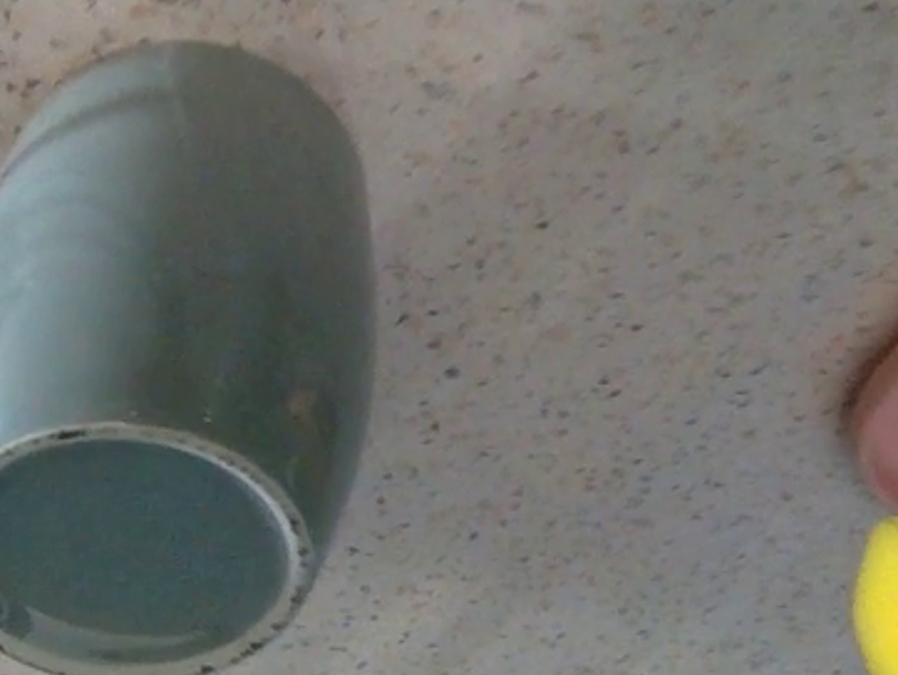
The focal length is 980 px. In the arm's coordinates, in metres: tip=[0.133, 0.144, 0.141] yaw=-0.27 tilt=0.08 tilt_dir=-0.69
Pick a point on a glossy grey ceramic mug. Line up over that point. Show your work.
Glossy grey ceramic mug: at (147, 388)
Going straight down, the gripper lands at: (322, 104)
Offset right in the picture ≈ -0.025 m
Offset up in the picture ≈ -0.004 m
Picture right, in the arm's axes = (cos(yaw), sin(yaw)) = (cos(-0.27), sin(-0.27)) = (0.964, -0.267)
Picture up, in the arm's axes = (-sin(yaw), cos(yaw)) = (0.267, 0.964)
Move = offset right * picture right + offset up * picture up = -0.025 * (0.964, -0.267) + (-0.004) * (0.267, 0.964) = (-0.025, 0.003) m
Goal = tip + move = (0.133, 0.144) + (-0.025, 0.003) = (0.108, 0.147) m
Distance to move = sqrt((-0.025)^2 + 0.003^2) = 0.025 m
Lined up before moving (within 0.02 m)? 0.025 >= 0.02, so no
